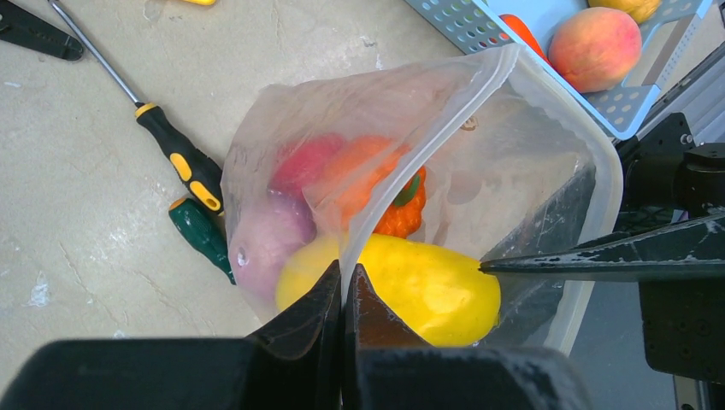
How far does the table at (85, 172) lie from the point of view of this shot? About 28.8 cm.
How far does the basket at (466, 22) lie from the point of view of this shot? About 30.1 cm.
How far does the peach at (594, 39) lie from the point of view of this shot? About 34.5 cm.
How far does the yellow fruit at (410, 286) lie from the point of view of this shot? About 18.5 cm.
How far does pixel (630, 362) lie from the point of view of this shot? About 51.2 cm.
